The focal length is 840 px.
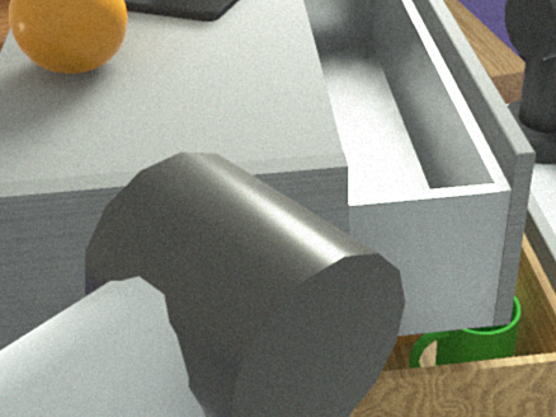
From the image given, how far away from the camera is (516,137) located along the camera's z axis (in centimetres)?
53.6

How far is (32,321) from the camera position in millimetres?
539

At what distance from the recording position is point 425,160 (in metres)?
0.75

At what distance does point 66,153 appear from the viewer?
518 millimetres

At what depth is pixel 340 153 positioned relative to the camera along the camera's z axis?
50.1 cm

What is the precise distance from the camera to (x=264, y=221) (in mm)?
308

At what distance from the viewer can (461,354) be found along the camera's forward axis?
0.74 meters

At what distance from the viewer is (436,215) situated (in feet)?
1.79

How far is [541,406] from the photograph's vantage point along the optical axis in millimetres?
669
